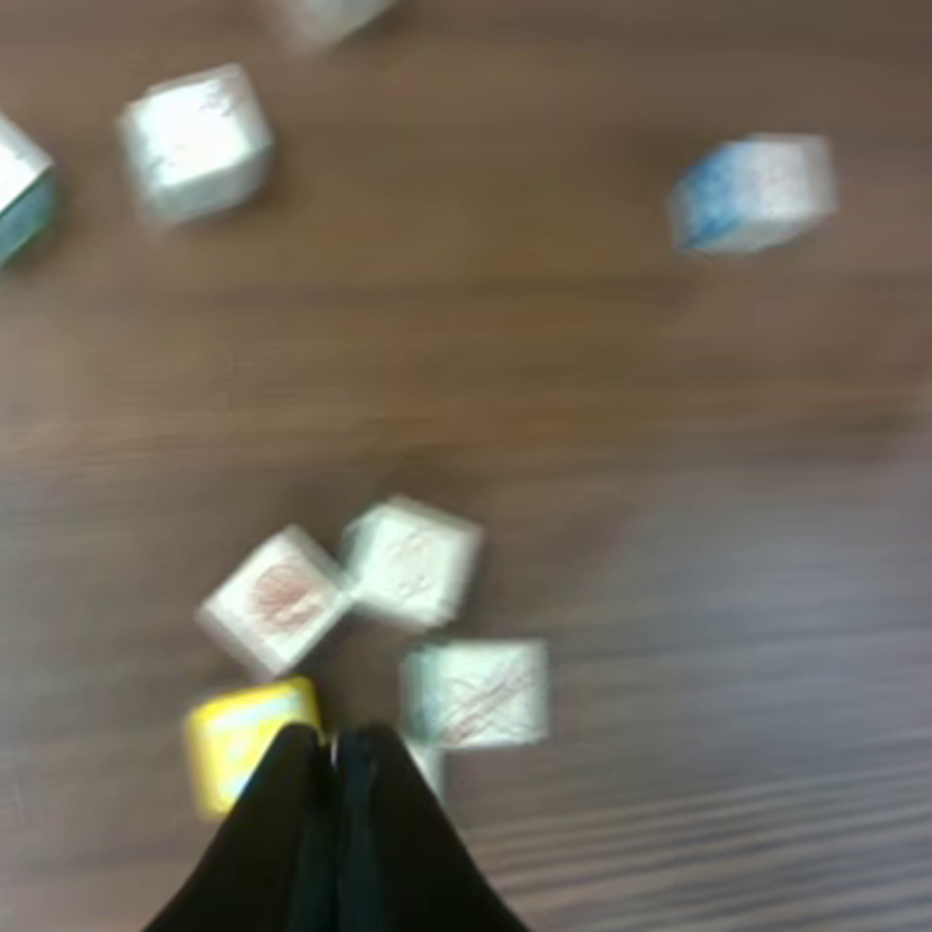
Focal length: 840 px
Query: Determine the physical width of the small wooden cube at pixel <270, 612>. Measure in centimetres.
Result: I'd put it at 3.1 cm.
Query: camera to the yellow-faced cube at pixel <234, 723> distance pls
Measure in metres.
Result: Roughly 0.231 m from the viewpoint.
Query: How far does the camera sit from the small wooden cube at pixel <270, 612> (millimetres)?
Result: Looks like 238 mm.
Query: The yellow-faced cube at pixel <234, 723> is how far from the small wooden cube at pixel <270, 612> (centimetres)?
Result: Roughly 3.2 cm.
